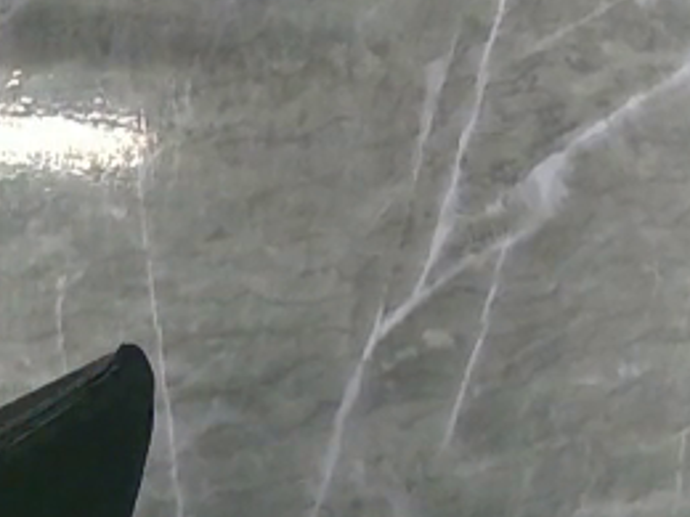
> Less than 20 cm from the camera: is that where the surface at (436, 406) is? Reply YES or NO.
NO
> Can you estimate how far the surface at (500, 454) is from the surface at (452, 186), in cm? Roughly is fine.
It's about 8 cm.
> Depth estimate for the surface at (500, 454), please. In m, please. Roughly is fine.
Approximately 0.29 m.
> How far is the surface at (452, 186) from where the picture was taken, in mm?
Approximately 290 mm.
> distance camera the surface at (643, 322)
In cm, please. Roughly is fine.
Approximately 30 cm.
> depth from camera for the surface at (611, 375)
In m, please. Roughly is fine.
The depth is 0.30 m.
